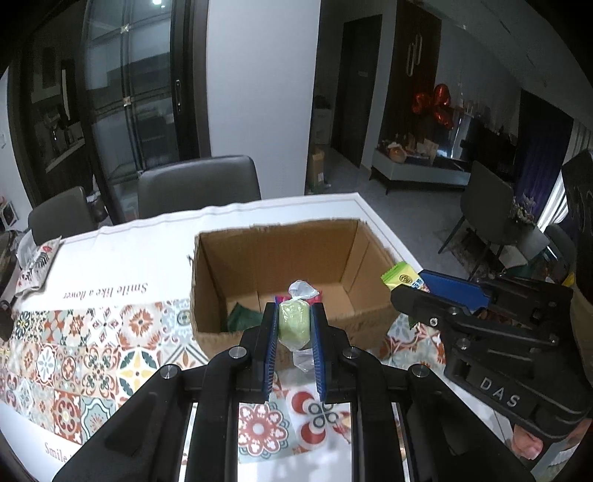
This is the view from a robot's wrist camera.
| deeper of the spot at pixel (x=139, y=369) and the spot at pixel (x=443, y=136) | The spot at pixel (x=443, y=136). |
| the spot at pixel (x=149, y=275) ↔ the spot at pixel (x=316, y=173) distance | 131 cm. |
| depth offset the spot at pixel (x=267, y=160) relative to the spot at pixel (x=149, y=275) | 91 cm. |
| viewer distance to the spot at pixel (x=316, y=173) | 149 cm. |
| farther from camera (the spot at pixel (x=401, y=137) vs the spot at pixel (x=349, y=319)) | The spot at pixel (x=401, y=137). |
| line length the spot at pixel (x=401, y=137) to the spot at pixel (x=443, y=136) | 69 cm. |
| true distance the spot at pixel (x=267, y=160) to the spot at pixel (x=139, y=369) | 129 cm. |
